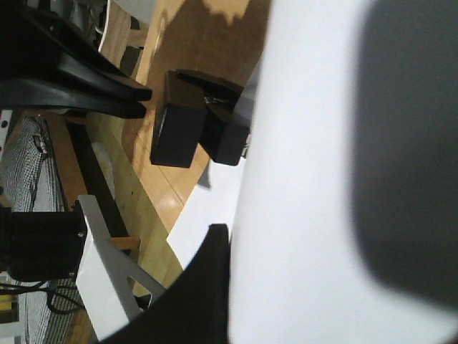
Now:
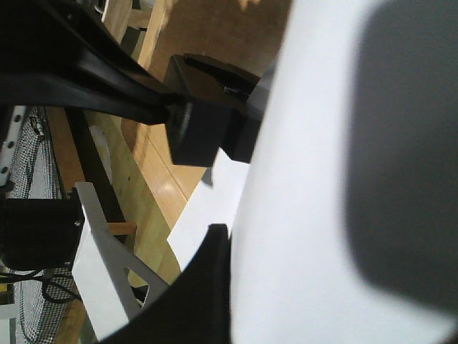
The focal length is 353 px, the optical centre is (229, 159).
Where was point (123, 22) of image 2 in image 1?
[122, 41]
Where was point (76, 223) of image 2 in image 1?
[80, 235]
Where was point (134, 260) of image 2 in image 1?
[137, 270]
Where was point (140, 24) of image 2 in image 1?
[139, 43]
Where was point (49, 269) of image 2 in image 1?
[54, 280]
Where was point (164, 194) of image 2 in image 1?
[163, 202]
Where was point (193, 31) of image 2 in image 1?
[186, 48]
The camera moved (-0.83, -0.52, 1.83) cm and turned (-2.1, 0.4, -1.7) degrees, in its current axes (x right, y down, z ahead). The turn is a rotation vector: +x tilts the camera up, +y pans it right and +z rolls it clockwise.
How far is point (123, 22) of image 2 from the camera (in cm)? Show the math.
Same point in image 1: (122, 41)
Lens distortion: small
Corrected for the turn = (122, 41) rotated by (2.1, -0.4, 1.7) degrees = (122, 23)
Disparity in x = 122 − 123 = -1 px, too small to triangulate
Depth by eye ≈ 85.8 cm
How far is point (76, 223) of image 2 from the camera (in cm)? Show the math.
Same point in image 1: (80, 235)
Lens distortion: small
Corrected for the turn = (80, 235) rotated by (2.1, -0.4, 1.7) degrees = (76, 217)
Disparity in y = 217 − 223 = -6 px, too small to triangulate
Depth by eye ≈ 45.6 cm
